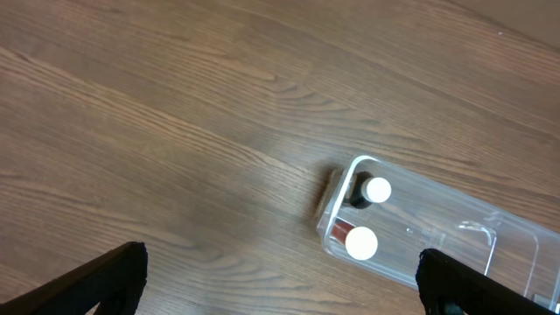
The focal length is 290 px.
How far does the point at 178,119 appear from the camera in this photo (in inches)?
16.90

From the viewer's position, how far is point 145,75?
0.43 meters

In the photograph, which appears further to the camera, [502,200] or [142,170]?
[502,200]

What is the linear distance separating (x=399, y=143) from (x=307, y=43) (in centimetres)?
22.2

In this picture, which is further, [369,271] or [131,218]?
[369,271]

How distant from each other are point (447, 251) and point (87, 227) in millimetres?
554

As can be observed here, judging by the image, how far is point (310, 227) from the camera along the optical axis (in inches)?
17.22

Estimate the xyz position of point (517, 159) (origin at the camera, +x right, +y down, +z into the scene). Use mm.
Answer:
(409, 2, 487)

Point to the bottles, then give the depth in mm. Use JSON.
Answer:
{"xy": [376, 190], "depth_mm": 333}

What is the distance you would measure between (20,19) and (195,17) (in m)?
0.25

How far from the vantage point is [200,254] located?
0.42 metres

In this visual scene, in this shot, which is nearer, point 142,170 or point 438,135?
point 142,170

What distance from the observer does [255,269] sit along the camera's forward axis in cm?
42.3

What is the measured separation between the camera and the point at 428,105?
1.565 feet

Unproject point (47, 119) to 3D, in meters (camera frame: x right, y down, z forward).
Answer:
(-0.340, -0.057, 0.409)

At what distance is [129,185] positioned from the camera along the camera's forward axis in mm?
413

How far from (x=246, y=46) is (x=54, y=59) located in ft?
0.93

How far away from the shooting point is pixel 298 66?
458 millimetres
